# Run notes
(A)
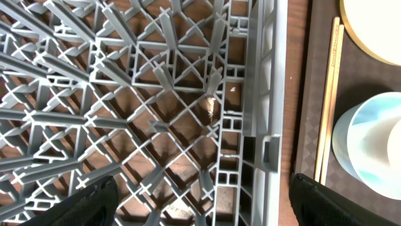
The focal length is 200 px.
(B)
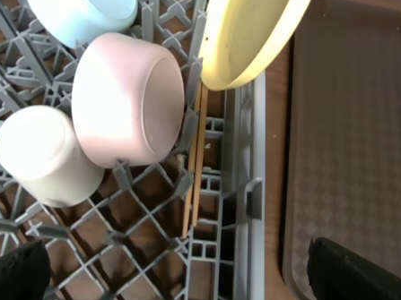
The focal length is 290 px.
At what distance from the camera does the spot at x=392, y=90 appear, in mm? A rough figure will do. ~402 mm
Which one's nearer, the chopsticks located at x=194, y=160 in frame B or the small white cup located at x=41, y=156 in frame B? The small white cup
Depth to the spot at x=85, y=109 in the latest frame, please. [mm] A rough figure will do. ~201 mm
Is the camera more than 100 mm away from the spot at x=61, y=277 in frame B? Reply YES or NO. YES
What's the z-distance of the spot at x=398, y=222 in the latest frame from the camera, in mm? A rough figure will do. ~343 mm
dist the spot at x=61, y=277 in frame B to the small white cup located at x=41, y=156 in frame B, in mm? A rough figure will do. ~140 mm
